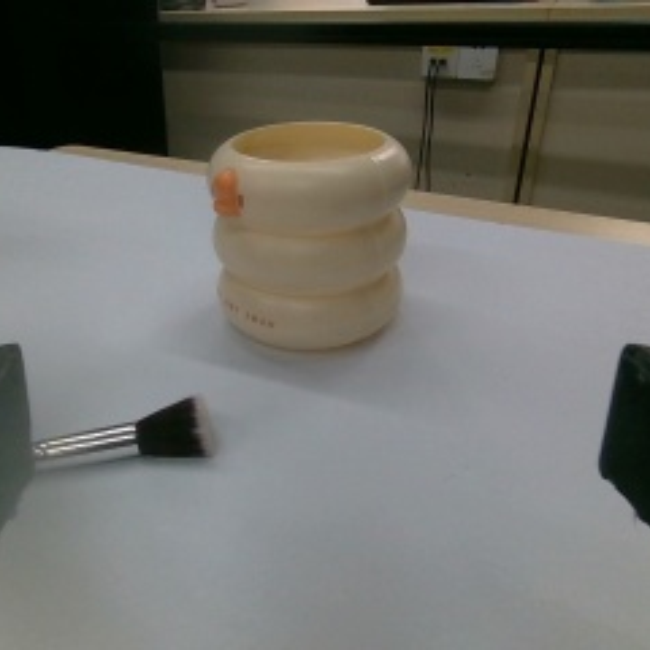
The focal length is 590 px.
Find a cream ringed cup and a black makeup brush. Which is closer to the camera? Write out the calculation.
Cream ringed cup: at (312, 231), depth ≈ 26.7 cm
Black makeup brush: at (150, 431), depth ≈ 24.1 cm
Comparison: 24.1 < 26.7
Answer: black makeup brush
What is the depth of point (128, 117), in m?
1.381
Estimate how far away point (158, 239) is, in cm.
44.5
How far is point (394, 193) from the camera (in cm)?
27.2
